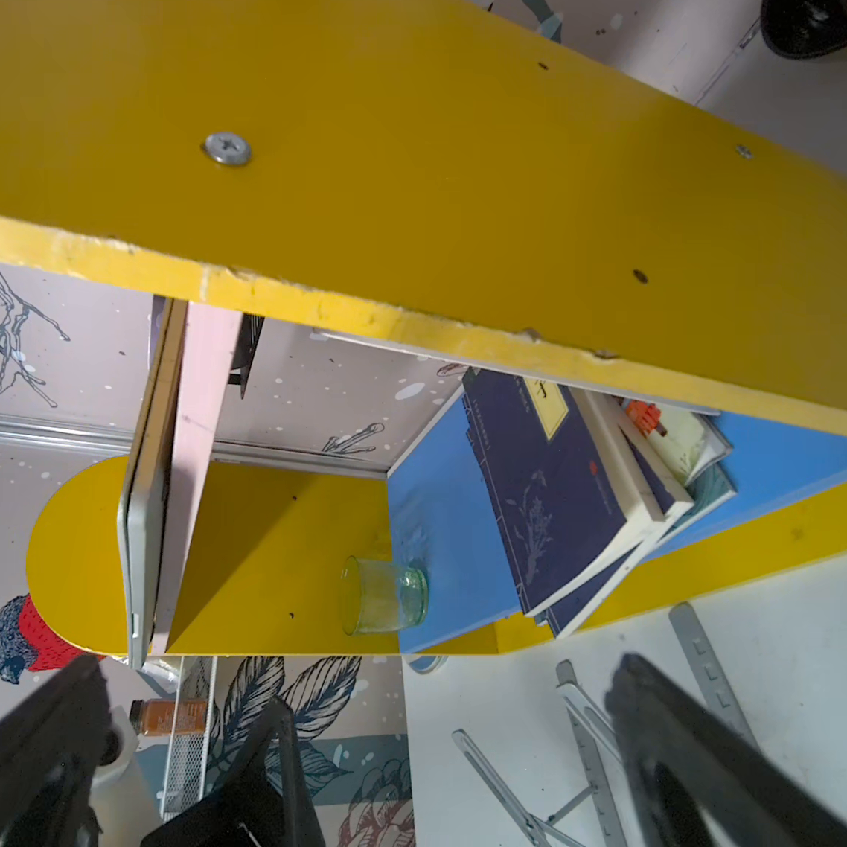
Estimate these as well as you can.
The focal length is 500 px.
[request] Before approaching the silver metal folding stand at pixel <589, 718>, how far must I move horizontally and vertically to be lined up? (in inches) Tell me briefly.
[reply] 6.0 in to the right and 9.4 in down, roughly.
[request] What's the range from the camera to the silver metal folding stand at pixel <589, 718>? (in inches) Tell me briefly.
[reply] 13.0 in from the camera.
